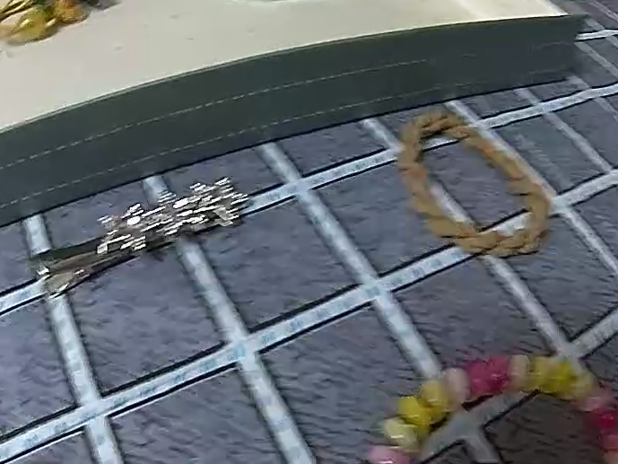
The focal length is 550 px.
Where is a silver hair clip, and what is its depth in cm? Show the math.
Pixel: (134, 232)
Endpoints: (35, 274), (238, 192)
Size in the image = √((238 − 35)² + (274 − 192)²) = 219 px
Actual size ≈ 6.3 cm
Depth = focal length × actual size ÷ size in the image = 550 × 6.3 ÷ 219 = 15.8 cm
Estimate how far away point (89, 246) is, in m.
0.147
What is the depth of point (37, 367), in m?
0.135
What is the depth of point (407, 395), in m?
0.127
